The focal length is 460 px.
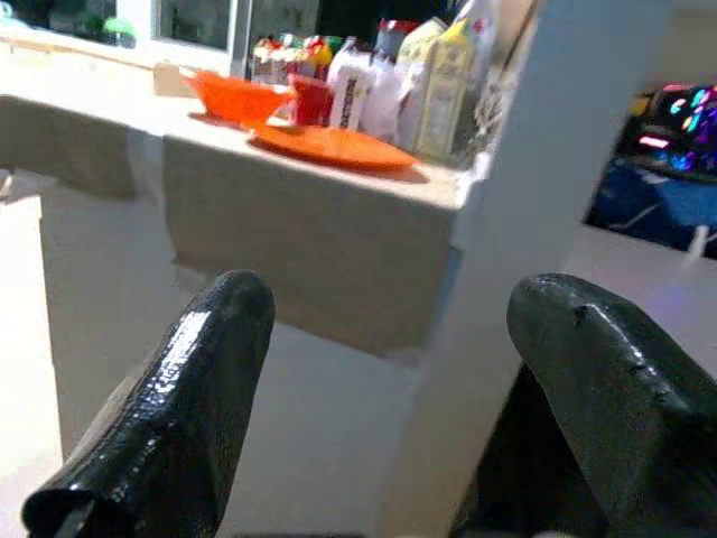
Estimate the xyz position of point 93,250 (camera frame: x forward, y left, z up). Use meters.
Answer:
(0.602, 0.357, 0.019)

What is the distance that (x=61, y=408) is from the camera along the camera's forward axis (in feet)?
2.481

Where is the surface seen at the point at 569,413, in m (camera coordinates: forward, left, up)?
(0.083, -0.039, -0.027)

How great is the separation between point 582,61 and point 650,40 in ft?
0.162

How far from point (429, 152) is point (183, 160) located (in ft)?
1.405

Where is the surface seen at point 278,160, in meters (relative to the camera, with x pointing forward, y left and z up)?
(0.486, 0.087, 0.112)

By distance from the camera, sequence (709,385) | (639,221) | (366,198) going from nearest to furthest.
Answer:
(709,385), (366,198), (639,221)

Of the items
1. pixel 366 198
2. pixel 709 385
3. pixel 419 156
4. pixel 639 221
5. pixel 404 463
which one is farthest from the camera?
pixel 639 221

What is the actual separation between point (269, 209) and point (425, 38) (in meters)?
0.461

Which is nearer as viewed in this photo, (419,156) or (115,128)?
(115,128)

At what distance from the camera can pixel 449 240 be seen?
45.2 centimetres

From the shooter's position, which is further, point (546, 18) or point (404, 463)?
point (404, 463)

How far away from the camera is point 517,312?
0.333 feet

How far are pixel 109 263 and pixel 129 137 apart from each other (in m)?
0.183

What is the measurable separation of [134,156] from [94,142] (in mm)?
55

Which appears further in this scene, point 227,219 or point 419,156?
point 419,156

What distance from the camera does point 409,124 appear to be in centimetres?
77.3

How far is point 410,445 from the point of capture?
0.569 m

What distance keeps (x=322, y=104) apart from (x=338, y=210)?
0.386m

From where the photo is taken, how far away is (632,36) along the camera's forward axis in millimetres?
360

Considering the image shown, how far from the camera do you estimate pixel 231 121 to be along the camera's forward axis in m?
0.711

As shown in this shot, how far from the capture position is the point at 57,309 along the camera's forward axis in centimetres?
67.2

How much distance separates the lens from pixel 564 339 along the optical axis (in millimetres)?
82
